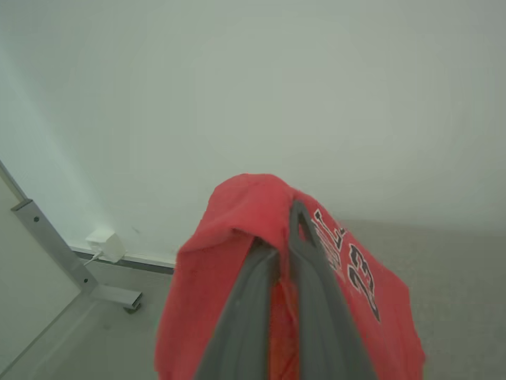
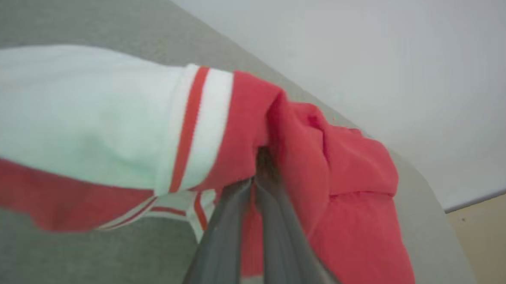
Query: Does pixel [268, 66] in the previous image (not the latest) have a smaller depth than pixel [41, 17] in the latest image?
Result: no
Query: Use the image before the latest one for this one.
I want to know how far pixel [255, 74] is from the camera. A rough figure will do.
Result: 43 centimeters
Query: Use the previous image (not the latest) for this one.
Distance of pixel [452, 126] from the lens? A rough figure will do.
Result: 34 centimeters
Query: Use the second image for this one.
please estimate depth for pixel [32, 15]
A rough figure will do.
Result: 14 centimeters
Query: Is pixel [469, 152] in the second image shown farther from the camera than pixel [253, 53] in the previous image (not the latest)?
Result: yes
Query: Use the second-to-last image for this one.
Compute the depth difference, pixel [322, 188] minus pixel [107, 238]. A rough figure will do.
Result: -33 centimeters
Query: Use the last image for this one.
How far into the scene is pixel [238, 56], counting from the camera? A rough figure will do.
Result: 29 centimeters
